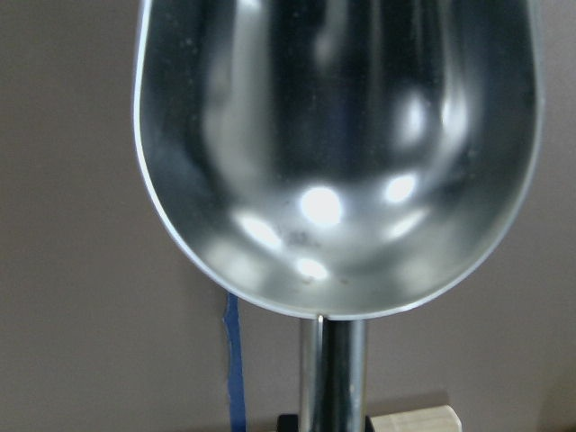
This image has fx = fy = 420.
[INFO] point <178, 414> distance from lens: 26.3 cm
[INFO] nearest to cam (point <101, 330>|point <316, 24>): point <316, 24>
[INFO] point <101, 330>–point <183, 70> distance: 18.6 cm
